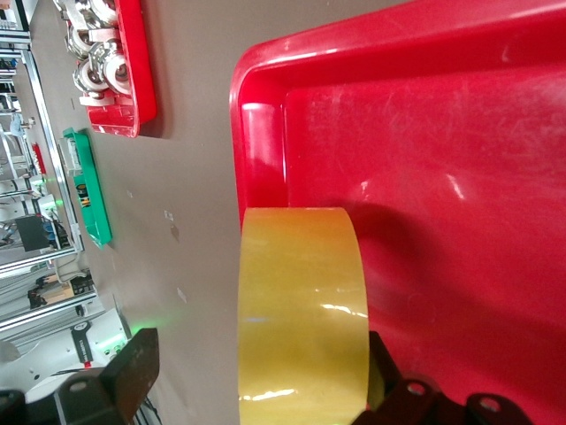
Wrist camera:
**Question:** Fingertips to the yellow roll at pixel <303, 350>: how far? Give it in cm. Number only.
**Answer:** 4

